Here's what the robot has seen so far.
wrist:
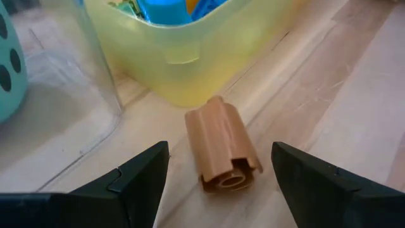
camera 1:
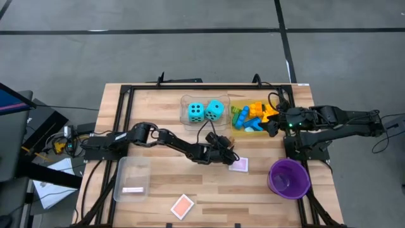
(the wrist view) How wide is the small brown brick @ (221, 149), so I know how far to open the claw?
~2.9 cm
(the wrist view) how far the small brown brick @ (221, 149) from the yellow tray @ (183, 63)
~5.6 cm
